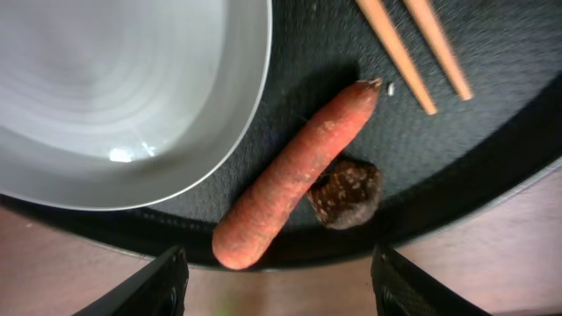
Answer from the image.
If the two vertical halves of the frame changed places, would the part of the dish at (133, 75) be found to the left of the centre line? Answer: no
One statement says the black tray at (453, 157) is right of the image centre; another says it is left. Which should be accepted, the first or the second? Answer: the first
